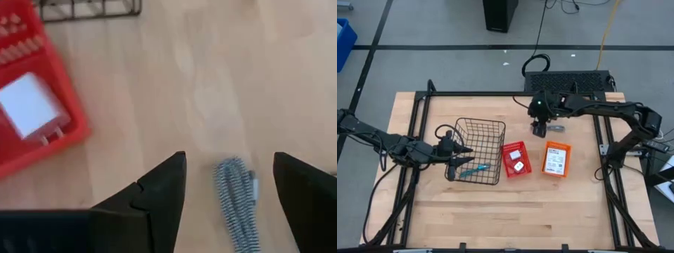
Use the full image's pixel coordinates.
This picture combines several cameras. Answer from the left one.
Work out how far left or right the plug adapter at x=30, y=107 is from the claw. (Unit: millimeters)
145 to the left

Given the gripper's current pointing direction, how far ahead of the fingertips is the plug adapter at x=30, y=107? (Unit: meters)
0.080

